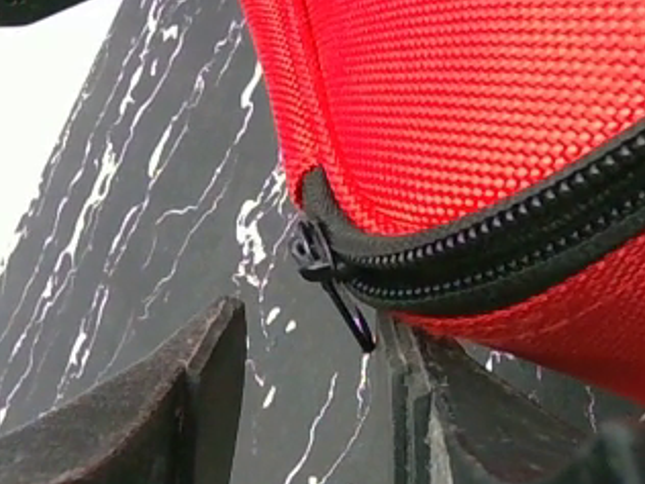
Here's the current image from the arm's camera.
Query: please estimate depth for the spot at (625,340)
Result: Close to 11.5 centimetres.
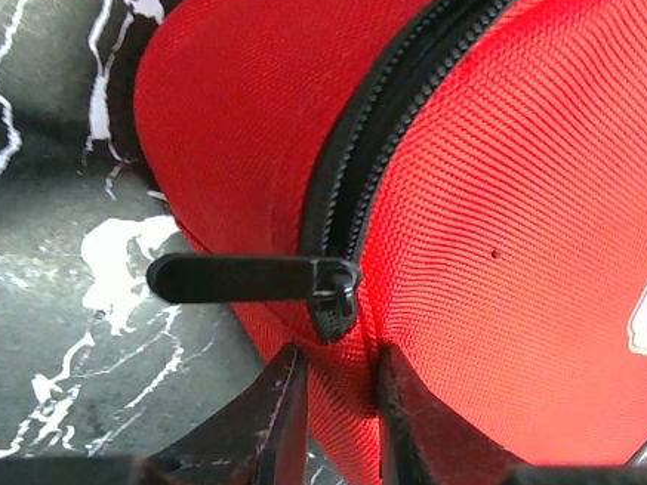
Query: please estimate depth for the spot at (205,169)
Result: Close to 13.6 centimetres.
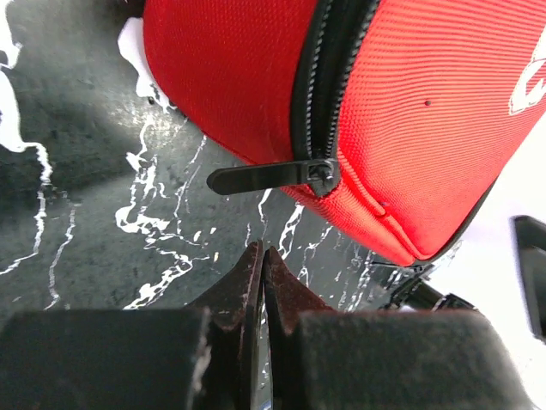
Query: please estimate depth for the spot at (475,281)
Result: Close to 91.2 centimetres.
